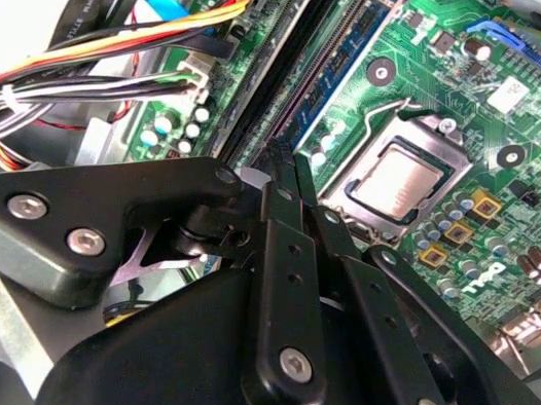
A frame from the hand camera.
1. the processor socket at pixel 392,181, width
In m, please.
0.057
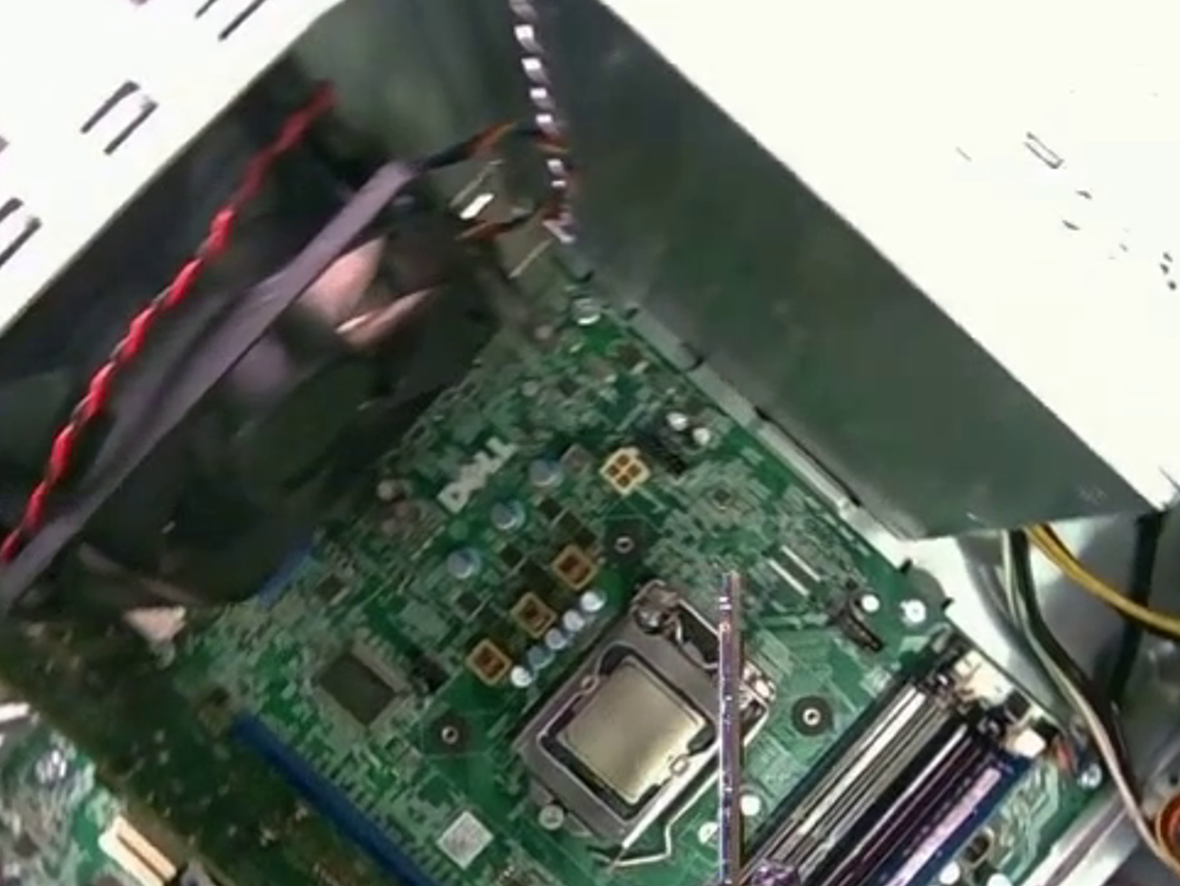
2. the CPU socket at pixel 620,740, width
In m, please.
0.065
